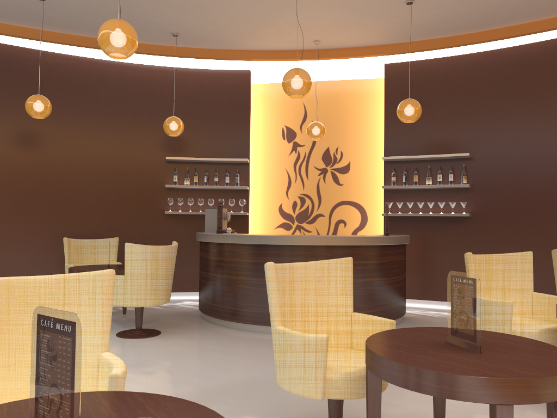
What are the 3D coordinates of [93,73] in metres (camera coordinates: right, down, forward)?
(-2.90, -2.12, 7.57)

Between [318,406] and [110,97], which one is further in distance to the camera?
[110,97]

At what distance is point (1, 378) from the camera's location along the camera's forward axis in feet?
6.44

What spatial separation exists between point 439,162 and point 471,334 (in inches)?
220

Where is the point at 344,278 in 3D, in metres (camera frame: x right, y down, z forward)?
(0.41, 0.44, 3.04)

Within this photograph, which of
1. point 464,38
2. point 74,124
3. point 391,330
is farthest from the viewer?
point 74,124

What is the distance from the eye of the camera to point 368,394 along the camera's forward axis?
213cm

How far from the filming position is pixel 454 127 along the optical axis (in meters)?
7.24

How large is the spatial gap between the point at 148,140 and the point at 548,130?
5930 millimetres

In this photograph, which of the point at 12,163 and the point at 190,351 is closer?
the point at 190,351

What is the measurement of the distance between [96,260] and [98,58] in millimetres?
3345

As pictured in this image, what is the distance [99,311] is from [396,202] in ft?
20.0

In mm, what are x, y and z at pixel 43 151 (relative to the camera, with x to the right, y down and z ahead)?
(-3524, -860, 7227)

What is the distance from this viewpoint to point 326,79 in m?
8.77

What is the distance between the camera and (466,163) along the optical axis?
7143 mm

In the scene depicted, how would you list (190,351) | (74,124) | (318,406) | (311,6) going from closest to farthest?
(318,406) < (190,351) < (311,6) < (74,124)

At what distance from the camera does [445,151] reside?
23.9 feet

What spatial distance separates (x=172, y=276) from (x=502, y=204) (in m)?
4.70

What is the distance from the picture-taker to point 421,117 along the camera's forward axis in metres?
7.45

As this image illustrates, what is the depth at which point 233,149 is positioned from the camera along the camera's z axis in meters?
8.03

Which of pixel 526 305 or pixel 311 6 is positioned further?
pixel 311 6

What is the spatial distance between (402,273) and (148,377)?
3.48 meters

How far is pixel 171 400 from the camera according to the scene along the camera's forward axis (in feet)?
4.82
